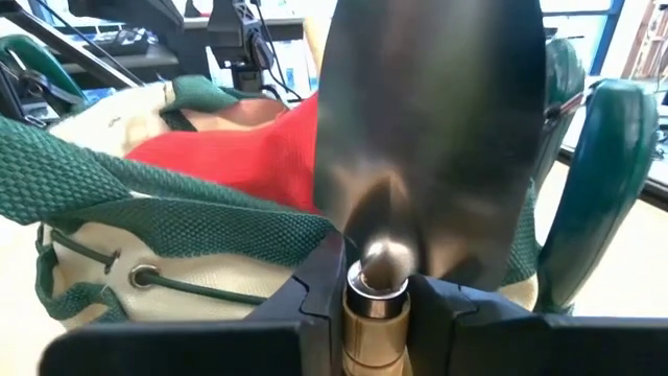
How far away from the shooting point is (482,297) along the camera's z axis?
64 millimetres

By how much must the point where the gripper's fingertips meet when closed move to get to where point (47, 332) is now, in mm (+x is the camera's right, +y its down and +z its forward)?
(-205, 78, 112)

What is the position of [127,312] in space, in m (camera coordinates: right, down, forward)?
(-0.064, 0.038, 0.101)

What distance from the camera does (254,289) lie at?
0.338 ft

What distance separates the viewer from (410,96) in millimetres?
72

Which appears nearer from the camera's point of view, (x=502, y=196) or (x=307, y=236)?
(x=502, y=196)

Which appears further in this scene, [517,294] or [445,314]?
[517,294]

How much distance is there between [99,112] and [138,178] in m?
0.078

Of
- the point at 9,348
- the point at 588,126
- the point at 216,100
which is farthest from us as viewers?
the point at 9,348

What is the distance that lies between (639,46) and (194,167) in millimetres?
4761

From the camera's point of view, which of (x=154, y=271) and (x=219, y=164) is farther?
(x=219, y=164)

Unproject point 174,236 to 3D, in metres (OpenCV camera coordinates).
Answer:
(-0.049, 0.015, 0.099)

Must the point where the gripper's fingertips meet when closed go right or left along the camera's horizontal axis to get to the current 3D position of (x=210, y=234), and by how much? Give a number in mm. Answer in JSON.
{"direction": "left", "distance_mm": 50}

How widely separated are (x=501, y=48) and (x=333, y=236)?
6.4cm

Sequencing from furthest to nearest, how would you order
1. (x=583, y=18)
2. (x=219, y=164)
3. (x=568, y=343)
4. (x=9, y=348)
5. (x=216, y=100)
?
(x=583, y=18) > (x=9, y=348) > (x=216, y=100) > (x=219, y=164) > (x=568, y=343)

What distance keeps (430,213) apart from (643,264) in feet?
0.971

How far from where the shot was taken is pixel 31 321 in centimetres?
23.0

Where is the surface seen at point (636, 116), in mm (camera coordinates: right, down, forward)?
(77, -18, 87)

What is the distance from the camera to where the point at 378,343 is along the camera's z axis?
0.268 feet

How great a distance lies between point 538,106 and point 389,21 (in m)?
0.034

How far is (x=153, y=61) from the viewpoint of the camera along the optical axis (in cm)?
88.2

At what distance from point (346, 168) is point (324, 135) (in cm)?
1.0

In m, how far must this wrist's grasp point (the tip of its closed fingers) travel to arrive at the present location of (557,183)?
0.369

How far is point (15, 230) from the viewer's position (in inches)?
12.73

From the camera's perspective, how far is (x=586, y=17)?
3475mm

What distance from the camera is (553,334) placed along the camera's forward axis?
3.5 centimetres

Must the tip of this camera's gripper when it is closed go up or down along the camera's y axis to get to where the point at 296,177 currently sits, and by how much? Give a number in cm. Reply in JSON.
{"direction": "up", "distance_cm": 2.2}
